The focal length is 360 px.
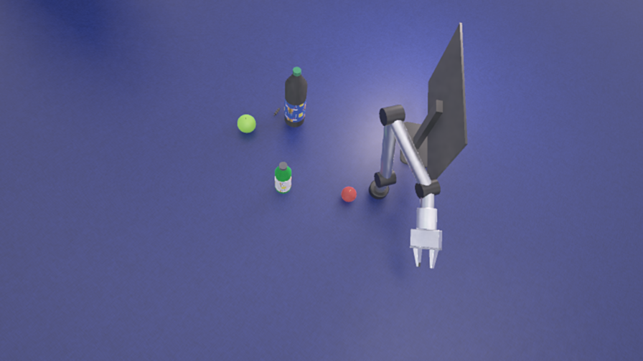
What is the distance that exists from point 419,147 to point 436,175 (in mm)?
299

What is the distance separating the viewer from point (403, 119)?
3.943 feet

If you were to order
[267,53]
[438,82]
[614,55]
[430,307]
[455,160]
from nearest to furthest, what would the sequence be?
[430,307]
[438,82]
[455,160]
[267,53]
[614,55]

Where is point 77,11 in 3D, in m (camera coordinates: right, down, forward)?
(-1.186, -0.824, 1.770)

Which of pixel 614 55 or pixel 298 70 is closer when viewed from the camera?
pixel 298 70

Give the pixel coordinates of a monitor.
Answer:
[443, 112]

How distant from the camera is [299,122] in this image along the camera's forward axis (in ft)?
5.19

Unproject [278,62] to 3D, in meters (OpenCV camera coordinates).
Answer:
(-0.205, -0.567, 1.753)

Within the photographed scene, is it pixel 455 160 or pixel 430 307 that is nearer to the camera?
pixel 430 307

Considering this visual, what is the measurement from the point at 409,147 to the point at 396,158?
0.36 m

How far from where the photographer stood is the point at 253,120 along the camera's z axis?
153.0cm

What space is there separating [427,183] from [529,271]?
589mm

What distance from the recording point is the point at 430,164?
4.641ft

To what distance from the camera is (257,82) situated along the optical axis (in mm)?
1691

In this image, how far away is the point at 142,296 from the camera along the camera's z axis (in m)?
1.25

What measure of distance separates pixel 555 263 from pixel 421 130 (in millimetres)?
749

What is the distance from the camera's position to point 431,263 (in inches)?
48.14

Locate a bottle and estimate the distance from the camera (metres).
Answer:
(283, 177), 1.342 metres

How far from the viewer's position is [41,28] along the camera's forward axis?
5.589 ft
